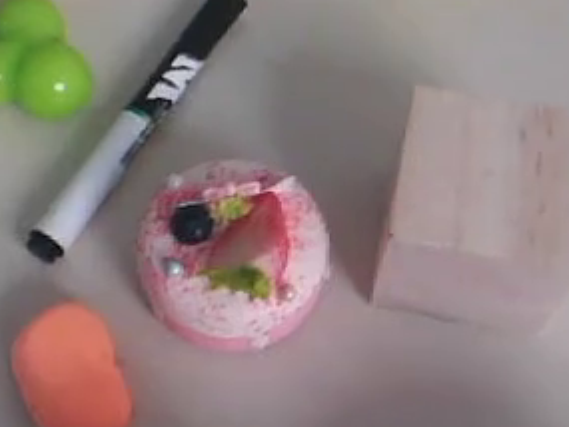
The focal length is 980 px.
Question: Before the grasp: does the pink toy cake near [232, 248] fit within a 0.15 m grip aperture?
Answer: yep

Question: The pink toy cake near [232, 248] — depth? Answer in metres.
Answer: 0.33 m

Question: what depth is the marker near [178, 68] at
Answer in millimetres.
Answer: 404 mm

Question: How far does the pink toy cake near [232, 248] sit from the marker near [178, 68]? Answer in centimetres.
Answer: 11 cm

